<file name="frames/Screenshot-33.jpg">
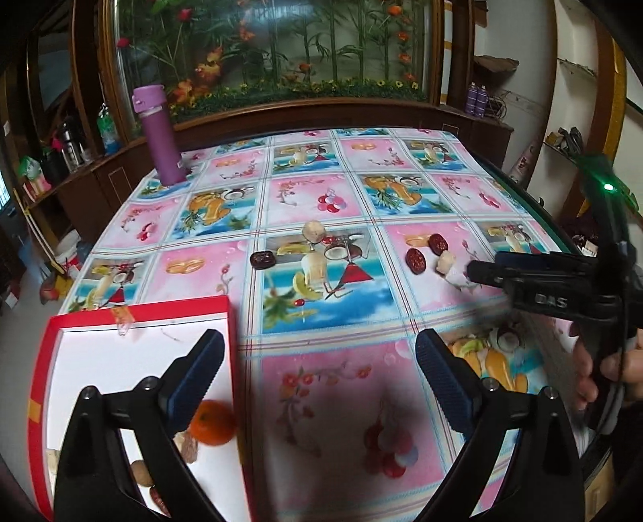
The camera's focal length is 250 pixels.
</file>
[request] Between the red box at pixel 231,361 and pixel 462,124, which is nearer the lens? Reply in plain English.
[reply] It's the red box at pixel 231,361.
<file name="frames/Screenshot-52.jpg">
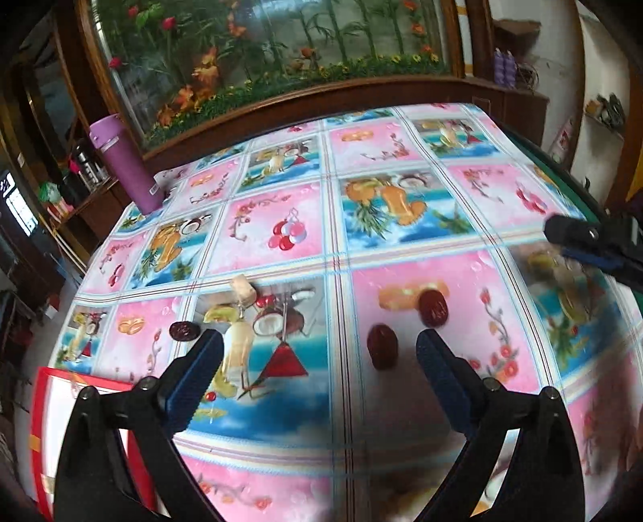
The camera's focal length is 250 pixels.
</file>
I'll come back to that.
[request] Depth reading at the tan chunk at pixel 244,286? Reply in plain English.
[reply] About 18.7 centimetres.
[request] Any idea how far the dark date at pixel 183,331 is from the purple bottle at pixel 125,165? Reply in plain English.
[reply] Estimated: 36.0 centimetres.
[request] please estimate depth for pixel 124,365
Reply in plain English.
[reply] Its depth is about 18.1 centimetres.
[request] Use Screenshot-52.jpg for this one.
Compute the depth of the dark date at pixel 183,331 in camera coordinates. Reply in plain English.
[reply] It's about 17.8 centimetres away.
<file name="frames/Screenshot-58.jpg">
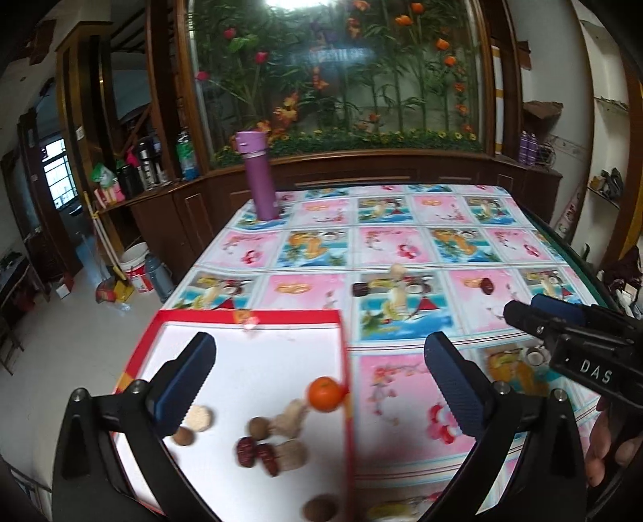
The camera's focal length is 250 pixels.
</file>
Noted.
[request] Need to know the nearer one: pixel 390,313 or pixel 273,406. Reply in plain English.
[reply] Going with pixel 273,406.
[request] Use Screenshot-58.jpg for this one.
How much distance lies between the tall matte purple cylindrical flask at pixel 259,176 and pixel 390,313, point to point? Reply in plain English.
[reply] Roughly 41.1 centimetres in a straight line.
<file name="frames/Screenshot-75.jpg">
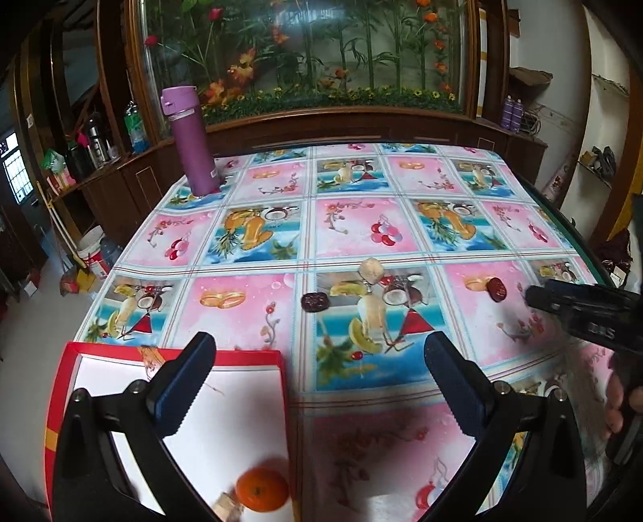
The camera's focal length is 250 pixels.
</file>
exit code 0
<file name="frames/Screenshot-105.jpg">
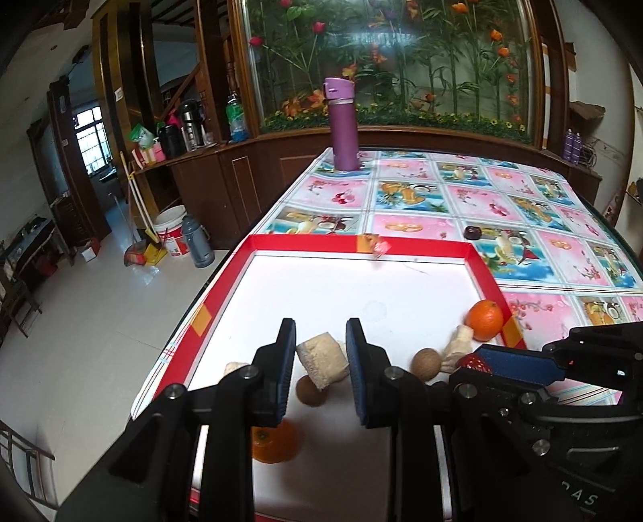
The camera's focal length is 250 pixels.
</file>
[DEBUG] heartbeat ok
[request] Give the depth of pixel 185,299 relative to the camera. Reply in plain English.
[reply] The camera is 133.3 centimetres from pixel 185,299.
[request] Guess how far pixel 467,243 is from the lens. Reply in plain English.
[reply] Roughly 24.1 centimetres.
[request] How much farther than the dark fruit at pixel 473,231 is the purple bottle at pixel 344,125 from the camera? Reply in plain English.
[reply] Roughly 19.3 centimetres.
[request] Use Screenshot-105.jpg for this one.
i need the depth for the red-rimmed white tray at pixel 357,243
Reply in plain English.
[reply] Close to 26.5 centimetres.
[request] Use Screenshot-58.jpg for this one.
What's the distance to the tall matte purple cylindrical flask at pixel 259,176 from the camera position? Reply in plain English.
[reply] Looks like 52.7 centimetres.
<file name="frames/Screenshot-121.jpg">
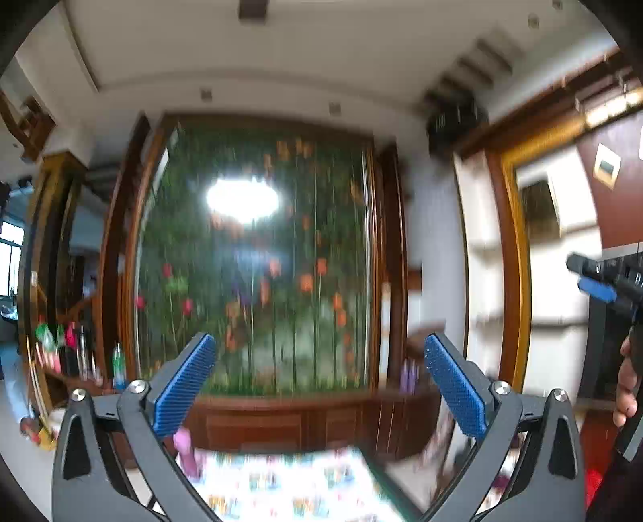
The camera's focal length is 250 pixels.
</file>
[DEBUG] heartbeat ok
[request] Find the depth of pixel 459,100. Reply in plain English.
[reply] Estimated at 137.3 centimetres.
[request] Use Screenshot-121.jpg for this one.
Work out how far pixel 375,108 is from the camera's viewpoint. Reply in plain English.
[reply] Estimated at 167.0 centimetres.
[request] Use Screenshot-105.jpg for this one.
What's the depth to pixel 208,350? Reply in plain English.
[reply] 18.7 centimetres from the camera.
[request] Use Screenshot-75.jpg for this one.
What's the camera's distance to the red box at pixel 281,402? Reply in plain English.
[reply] Looks like 16.8 centimetres.
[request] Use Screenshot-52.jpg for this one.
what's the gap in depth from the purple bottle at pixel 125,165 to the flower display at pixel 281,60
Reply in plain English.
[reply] The flower display at pixel 281,60 is farther by 54.0 centimetres.
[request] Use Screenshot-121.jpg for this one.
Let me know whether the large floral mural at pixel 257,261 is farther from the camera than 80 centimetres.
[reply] Yes.
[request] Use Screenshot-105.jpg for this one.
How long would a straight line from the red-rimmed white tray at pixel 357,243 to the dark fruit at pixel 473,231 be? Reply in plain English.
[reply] About 16.8 centimetres.
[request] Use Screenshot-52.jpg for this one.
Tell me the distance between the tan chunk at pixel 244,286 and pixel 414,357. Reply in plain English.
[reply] My estimate is 13.4 centimetres.
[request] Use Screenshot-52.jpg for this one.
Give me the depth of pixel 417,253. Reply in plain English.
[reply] Approximately 19.5 centimetres.
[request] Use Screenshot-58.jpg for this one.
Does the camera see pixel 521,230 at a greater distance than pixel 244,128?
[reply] No.
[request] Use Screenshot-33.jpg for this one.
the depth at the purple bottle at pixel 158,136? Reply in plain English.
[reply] Its depth is about 35.0 centimetres.
